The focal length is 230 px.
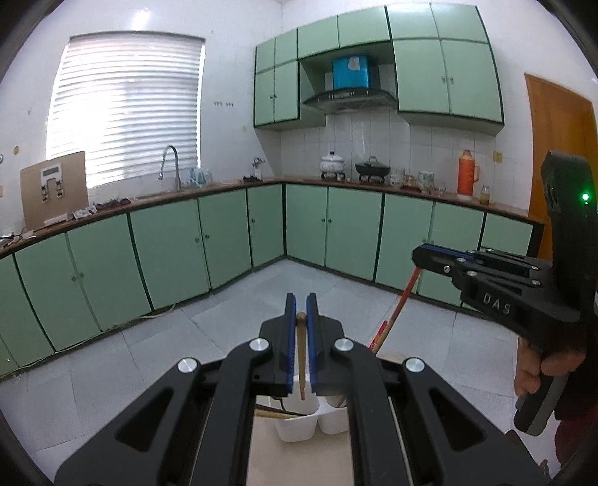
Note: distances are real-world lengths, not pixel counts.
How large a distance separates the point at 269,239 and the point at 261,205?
33.0 centimetres

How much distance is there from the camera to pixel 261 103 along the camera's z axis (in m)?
2.061

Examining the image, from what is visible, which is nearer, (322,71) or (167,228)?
(167,228)

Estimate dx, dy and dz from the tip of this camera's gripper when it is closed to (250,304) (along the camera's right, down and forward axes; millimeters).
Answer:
(-345, 376, 1412)

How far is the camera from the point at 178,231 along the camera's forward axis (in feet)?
4.381

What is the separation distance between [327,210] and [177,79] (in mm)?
1827

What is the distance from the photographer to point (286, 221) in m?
2.160

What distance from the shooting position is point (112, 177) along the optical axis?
127.8cm

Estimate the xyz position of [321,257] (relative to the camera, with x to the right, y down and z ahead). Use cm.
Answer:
(18.8, 10.0, 199.7)

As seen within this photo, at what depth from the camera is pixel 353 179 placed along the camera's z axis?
217.2 centimetres

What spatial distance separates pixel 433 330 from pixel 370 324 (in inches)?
16.89

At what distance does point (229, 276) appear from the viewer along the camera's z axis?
175.4 centimetres

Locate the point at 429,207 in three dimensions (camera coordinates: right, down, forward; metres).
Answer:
(0.831, -0.244, 1.299)

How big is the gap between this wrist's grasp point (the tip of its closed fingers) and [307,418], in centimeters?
23.6

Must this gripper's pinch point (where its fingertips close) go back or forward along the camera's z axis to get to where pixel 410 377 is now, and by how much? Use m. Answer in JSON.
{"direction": "back", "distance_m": 0.070}

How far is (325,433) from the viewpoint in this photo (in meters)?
0.304

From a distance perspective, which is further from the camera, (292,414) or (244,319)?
(244,319)

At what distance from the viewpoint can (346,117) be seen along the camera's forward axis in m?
2.005

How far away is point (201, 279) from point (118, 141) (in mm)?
1310

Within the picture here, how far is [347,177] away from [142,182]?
1894 millimetres

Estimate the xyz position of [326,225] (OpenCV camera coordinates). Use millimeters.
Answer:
(214, -161, 1878)

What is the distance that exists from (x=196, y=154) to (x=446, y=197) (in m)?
2.049

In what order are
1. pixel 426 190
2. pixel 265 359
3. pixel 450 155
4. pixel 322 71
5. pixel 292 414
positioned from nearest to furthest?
pixel 265 359, pixel 292 414, pixel 426 190, pixel 450 155, pixel 322 71

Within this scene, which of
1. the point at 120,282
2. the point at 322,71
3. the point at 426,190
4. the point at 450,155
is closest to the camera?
the point at 120,282

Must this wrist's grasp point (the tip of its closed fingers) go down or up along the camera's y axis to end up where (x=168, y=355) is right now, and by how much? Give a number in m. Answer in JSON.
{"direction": "down", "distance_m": 0.572}

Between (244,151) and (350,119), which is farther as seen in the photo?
(244,151)

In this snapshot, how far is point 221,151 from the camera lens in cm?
202.3
